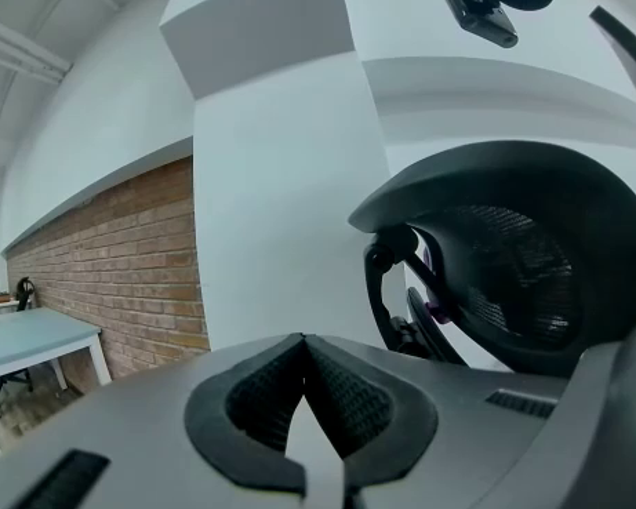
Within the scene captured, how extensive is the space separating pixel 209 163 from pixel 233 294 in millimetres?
286

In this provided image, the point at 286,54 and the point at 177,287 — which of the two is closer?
the point at 286,54

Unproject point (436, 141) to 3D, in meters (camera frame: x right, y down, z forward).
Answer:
(0.334, -0.302, 0.486)

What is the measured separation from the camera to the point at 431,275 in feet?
0.57

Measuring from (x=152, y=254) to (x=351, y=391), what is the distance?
33.53 inches

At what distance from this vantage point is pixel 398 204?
4.14 inches

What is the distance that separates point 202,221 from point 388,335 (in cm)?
40.0

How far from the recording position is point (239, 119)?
367 millimetres

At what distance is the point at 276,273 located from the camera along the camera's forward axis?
14.72 inches

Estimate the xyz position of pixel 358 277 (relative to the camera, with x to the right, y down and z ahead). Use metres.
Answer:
(0.068, 0.040, 0.352)

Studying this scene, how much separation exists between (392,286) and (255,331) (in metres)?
0.27

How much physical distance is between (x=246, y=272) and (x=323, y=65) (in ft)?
1.51

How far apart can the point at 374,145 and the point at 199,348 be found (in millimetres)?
803

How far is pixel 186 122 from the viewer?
443 mm

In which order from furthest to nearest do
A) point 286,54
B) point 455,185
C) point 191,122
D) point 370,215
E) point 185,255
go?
point 185,255 > point 191,122 > point 286,54 > point 370,215 > point 455,185

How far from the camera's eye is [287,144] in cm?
35.6

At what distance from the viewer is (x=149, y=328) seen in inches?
26.51

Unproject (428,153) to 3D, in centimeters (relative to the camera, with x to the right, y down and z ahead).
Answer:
(30.5, -26.5, 49.3)

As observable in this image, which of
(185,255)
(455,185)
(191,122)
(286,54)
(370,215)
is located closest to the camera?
(455,185)

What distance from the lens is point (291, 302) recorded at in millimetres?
373

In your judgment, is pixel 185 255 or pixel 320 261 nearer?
pixel 320 261

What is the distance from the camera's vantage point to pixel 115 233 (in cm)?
66.7

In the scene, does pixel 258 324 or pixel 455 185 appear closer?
pixel 455 185
